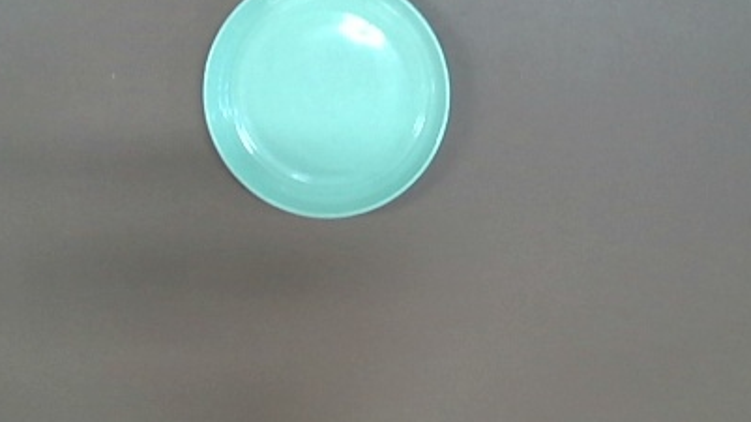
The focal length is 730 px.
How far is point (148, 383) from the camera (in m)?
0.66
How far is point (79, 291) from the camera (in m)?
0.65
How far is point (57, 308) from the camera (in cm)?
65.0
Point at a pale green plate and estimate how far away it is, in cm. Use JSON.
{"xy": [324, 79], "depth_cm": 60.0}
